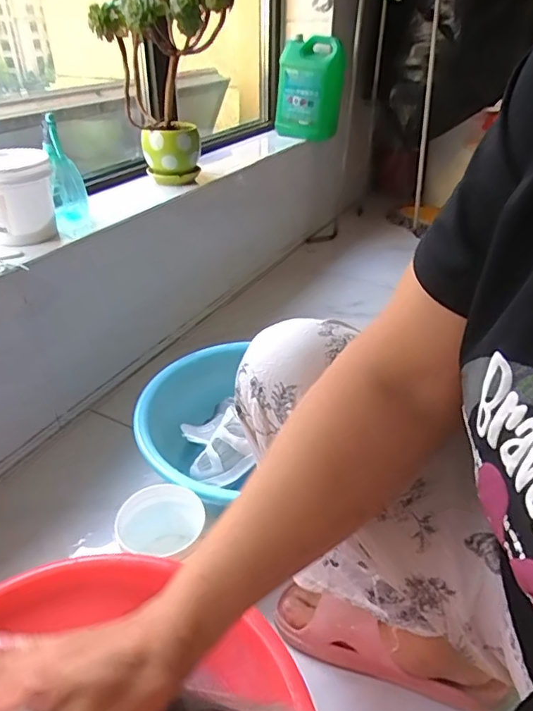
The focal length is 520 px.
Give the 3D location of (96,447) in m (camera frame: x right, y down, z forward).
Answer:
(-0.306, 0.164, 0.931)

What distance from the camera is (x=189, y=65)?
4.738 feet

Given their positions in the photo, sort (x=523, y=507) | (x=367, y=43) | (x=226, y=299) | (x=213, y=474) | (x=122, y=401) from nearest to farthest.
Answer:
(x=523, y=507)
(x=213, y=474)
(x=122, y=401)
(x=226, y=299)
(x=367, y=43)

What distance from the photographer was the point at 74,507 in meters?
0.825

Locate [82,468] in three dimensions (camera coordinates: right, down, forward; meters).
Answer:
(-0.316, 0.192, 0.889)

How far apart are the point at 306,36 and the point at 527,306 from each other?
143.1 centimetres

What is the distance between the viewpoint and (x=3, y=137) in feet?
3.446

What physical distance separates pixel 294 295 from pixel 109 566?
3.543 ft

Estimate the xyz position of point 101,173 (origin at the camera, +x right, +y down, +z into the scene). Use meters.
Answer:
(-0.361, -0.397, 1.114)

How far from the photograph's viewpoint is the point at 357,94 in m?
1.629

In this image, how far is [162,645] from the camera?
29.7 cm

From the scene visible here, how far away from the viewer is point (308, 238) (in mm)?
1682

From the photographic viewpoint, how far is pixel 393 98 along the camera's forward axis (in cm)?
162.2

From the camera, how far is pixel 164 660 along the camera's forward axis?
294 mm

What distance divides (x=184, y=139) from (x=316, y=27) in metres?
0.614

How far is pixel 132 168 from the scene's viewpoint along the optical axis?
1165 mm

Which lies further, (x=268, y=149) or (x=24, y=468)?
(x=268, y=149)

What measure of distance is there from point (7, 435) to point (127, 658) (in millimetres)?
850

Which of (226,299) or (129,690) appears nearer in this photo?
(129,690)

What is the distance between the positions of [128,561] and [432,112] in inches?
58.68

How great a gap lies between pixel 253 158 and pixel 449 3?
26.33 inches

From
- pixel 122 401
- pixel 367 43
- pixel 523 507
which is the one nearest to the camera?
pixel 523 507
